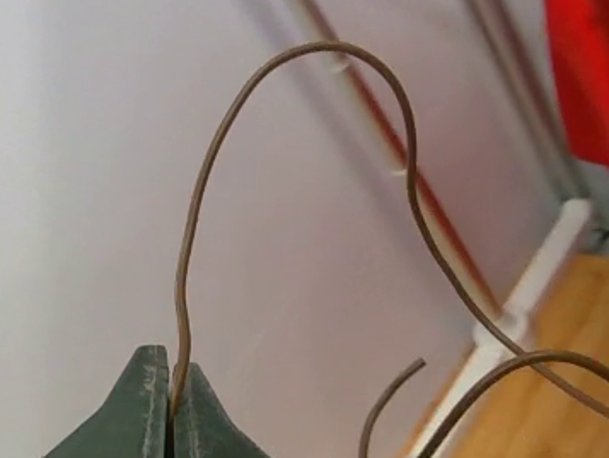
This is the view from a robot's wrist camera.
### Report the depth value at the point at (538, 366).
~77.9 cm

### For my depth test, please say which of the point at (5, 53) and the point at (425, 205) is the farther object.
the point at (425, 205)

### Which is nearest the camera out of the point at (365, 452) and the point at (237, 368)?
the point at (237, 368)

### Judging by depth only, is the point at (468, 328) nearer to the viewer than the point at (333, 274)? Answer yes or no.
no

